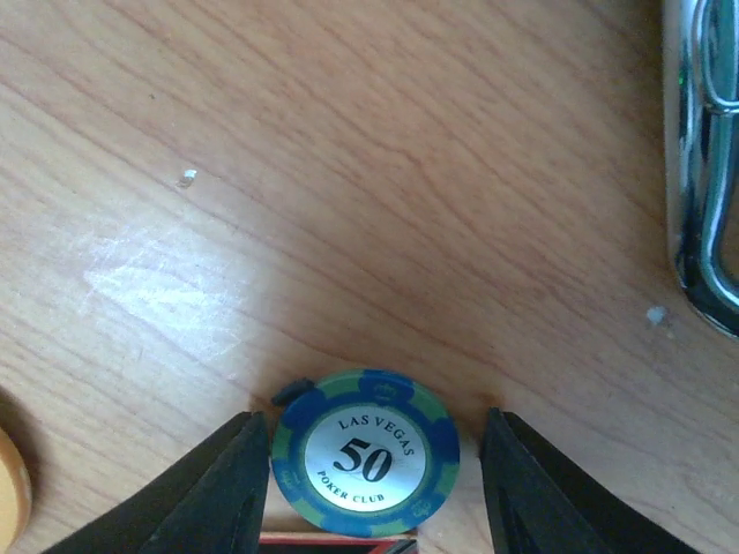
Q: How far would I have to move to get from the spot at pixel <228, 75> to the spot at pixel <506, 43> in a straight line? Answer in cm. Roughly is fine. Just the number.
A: 5
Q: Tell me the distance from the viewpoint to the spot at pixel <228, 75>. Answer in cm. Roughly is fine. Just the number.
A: 8
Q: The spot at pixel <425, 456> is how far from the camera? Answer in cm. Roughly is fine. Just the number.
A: 9
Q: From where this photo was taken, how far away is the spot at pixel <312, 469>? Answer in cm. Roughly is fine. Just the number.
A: 9
